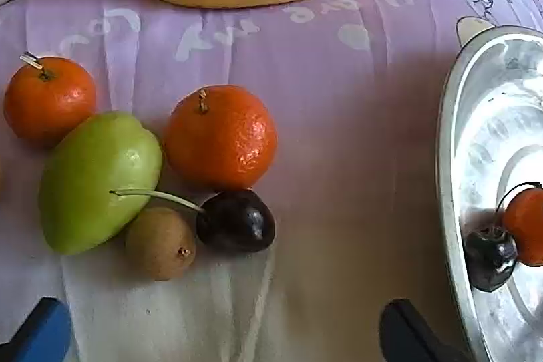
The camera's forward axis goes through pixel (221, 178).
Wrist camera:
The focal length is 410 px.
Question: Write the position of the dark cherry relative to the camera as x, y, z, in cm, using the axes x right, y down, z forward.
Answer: (0.5, 1.0, 13.8)

